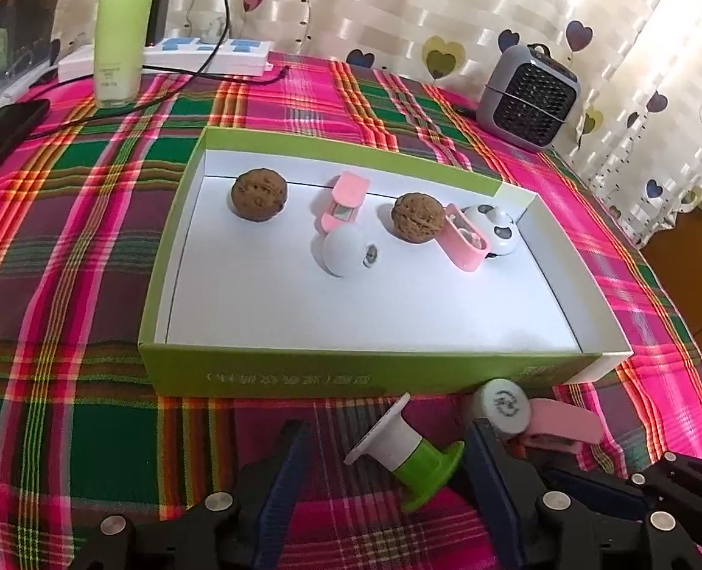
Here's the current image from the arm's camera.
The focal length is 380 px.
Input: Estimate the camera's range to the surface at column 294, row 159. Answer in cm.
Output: approximately 21.9 cm
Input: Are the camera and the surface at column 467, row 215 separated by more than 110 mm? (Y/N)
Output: Y
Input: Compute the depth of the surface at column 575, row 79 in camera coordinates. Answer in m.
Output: approximately 0.363 m
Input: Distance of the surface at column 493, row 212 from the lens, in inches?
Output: approximately 9.3 in
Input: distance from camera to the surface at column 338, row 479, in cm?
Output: approximately 12.5 cm
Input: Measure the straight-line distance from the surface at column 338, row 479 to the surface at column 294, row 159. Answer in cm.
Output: approximately 17.7 cm
